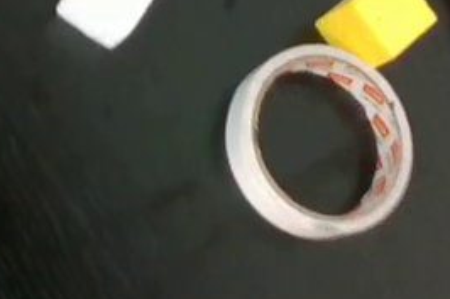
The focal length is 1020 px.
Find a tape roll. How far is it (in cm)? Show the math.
Position in the image: (322, 144)
Endpoints: (295, 47), (342, 235)
Size in pixels = sqrt((342 - 295)^2 + (235 - 47)^2) = 194 px
True size ≈ 9.4 cm
Distance from the camera = focal length * true size / size in pixels = 1020 * 9.4 / 194 = 49.4 cm
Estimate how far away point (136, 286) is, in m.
0.467
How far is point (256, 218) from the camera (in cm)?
49.5
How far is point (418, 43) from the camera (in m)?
0.550
